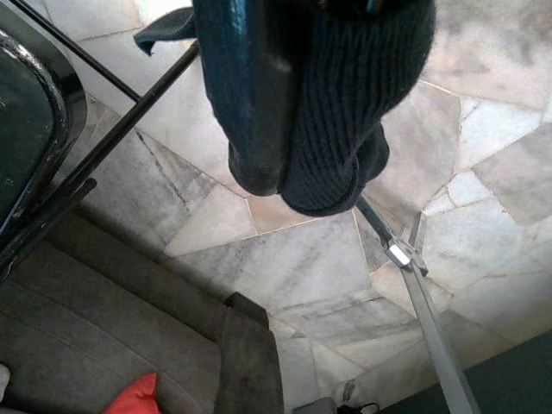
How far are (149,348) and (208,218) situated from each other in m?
0.328

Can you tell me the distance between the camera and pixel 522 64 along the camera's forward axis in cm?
65.0

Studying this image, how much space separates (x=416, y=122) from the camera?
28.07 inches

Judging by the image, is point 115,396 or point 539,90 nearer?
point 115,396

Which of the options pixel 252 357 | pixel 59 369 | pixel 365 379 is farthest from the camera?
pixel 365 379

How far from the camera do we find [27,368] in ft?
1.673

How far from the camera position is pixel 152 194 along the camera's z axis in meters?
0.821

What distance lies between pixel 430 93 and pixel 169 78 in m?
0.494

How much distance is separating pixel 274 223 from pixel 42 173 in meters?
0.554

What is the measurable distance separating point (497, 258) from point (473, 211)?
0.604ft

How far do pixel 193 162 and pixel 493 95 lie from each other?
0.633m

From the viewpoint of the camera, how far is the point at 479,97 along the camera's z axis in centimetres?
68.3

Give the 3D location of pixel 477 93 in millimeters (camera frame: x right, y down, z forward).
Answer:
(397, -234, 679)

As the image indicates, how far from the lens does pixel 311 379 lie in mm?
1233

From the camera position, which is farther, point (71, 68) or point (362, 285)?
point (362, 285)

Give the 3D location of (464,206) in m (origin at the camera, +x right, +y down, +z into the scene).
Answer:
(0.449, -0.013, 0.824)

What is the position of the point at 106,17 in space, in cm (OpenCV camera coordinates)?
(-31.1, -35.5, 62.7)

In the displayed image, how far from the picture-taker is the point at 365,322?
1.055m

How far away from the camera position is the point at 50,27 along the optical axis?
0.493 metres

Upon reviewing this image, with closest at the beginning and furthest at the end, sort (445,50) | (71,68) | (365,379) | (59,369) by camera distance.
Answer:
1. (71,68)
2. (59,369)
3. (445,50)
4. (365,379)

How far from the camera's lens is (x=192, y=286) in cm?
85.7

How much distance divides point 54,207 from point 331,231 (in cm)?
59.7
